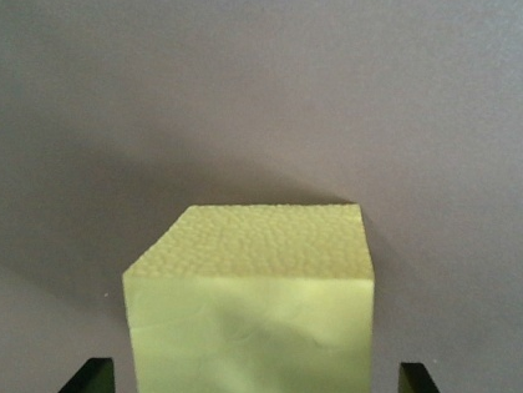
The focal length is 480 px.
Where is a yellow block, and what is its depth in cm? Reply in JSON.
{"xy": [254, 348], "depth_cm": 11.5}
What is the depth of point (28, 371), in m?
0.209
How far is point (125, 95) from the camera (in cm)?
15.8
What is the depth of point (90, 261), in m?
0.184
